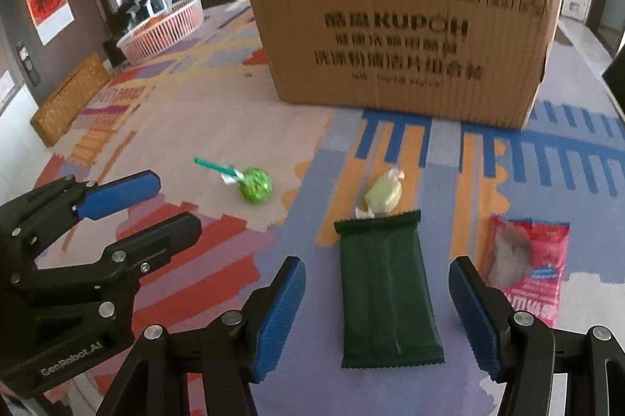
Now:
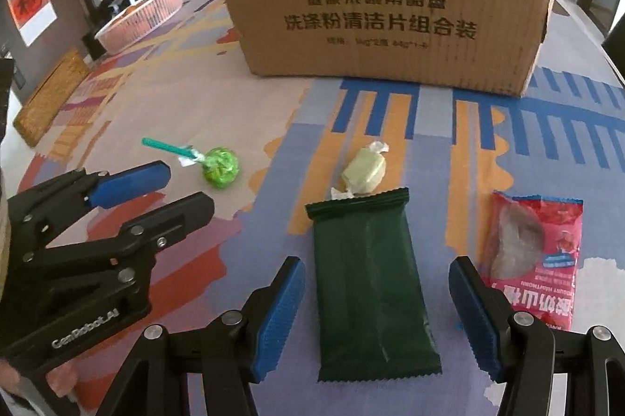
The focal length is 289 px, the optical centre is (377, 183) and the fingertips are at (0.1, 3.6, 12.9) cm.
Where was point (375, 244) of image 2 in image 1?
[392, 257]
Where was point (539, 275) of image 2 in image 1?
[527, 284]
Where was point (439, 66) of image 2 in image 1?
[450, 102]
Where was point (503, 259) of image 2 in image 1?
[498, 271]
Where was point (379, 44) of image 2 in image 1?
[398, 81]
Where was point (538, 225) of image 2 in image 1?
[529, 243]
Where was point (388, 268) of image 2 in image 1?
[401, 277]
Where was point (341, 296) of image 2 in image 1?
[362, 299]
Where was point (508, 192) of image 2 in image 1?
[505, 215]
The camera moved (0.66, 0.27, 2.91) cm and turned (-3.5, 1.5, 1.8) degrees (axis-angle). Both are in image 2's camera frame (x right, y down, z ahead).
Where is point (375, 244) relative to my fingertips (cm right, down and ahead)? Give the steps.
Same point in image 1: (392, 257)
Lens distortion: too large to triangulate
Estimated depth ≈ 13.2 cm
Right of the camera = (x − centre x) × depth ÷ focal length = (375 − 377) × 13.2 ÷ 289 = -0.1 cm
Down from the camera = (y − centre y) × depth ÷ focal length = (244 − 183) × 13.2 ÷ 289 = 2.8 cm
From the fingertips = (right, down, depth) − fingertips = (-0.1, 2.8, 13.2) − (0.1, 3.6, 12.9) = (-0.2, -0.8, 0.3) cm
Would the fingertips close on that exact spot? yes
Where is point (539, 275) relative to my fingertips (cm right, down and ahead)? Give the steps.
Same point in image 1: (527, 284)
Lens distortion: large, but it has little effect on this depth
Without the rotation = (527, 284) rotated by (3.5, -1.5, -1.8) degrees = (518, 259)
Parallax in x = 518 − 539 = -21 px
Pixels from centre = 518 − 377 = 141 px
Depth = (focal length × move right − pixels from centre × move ahead) ÷ parallax = (289 × 0.66 − 141 × 2.91) ÷ (-21) = (190.74 − 410.31) ÷ (-21) = -219.57 ÷ (-21) = 10.5 cm
Right of the camera ≈ 6.9 cm
Down from the camera ≈ 3.9 cm
From the fingertips = (right, down, depth) − fingertips = (6.9, 3.9, 10.5) − (0.1, 3.6, 12.9) = (6.8, 0.3, -2.4) cm
Would the fingertips close on that exact spot? no
